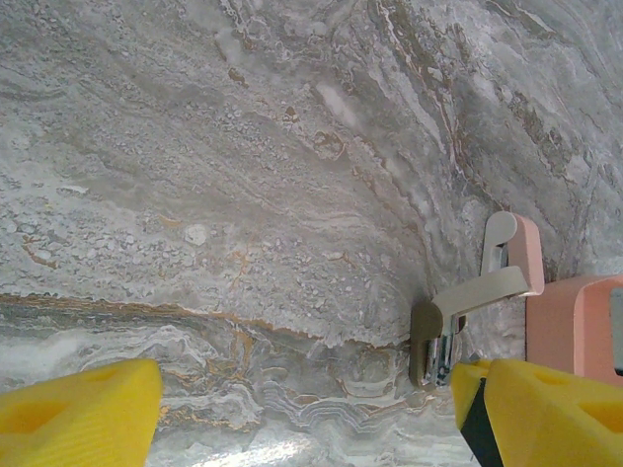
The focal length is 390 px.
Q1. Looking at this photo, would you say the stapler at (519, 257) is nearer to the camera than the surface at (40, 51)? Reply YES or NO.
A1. NO

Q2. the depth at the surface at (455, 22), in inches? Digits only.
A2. 12

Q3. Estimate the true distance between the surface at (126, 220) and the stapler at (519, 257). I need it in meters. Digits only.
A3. 0.27

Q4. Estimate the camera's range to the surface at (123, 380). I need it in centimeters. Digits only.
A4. 8

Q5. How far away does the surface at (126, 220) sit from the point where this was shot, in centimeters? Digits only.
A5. 17

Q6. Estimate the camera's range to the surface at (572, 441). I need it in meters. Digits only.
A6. 0.06

